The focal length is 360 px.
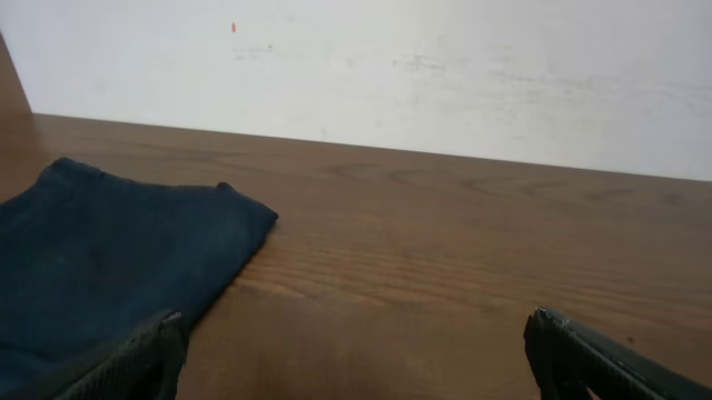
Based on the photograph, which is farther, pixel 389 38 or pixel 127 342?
pixel 389 38

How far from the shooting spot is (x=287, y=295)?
1.048 ft

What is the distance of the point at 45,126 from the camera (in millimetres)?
564

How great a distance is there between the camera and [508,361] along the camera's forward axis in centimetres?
28.4

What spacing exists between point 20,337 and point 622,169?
800 mm

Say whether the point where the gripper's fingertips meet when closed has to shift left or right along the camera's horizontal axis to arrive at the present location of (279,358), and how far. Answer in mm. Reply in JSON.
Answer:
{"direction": "left", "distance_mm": 57}

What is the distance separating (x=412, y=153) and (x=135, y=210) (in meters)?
0.41

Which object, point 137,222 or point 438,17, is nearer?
point 137,222

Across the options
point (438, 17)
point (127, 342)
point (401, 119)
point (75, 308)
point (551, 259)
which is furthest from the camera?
point (401, 119)

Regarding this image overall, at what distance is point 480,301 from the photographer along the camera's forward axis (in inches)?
13.23

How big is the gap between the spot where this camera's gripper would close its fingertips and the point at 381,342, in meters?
0.21

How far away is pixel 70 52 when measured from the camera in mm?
550

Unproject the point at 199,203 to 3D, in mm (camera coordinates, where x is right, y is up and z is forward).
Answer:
(-158, -3, 359)

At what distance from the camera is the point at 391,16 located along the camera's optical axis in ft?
1.69

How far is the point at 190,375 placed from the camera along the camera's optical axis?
0.25 metres

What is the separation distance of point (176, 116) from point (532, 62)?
572 millimetres

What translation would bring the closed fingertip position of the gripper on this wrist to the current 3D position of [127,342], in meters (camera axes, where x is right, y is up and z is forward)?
(-0.045, 0.005, -0.024)

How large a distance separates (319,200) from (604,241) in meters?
0.36

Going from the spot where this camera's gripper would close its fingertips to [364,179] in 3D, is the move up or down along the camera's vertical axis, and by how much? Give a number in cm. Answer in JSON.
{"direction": "up", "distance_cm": 6.4}

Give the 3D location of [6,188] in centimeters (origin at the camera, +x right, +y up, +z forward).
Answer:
(-40.5, 1.4, 41.1)

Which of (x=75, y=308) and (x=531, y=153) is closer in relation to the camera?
(x=75, y=308)

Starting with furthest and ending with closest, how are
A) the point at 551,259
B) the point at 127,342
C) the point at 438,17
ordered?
1. the point at 438,17
2. the point at 551,259
3. the point at 127,342

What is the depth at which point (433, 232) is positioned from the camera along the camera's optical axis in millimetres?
423

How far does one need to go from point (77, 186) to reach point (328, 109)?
0.35m

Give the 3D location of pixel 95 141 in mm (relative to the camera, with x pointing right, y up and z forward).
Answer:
(-394, 89, 536)

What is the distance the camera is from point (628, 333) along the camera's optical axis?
1.049ft
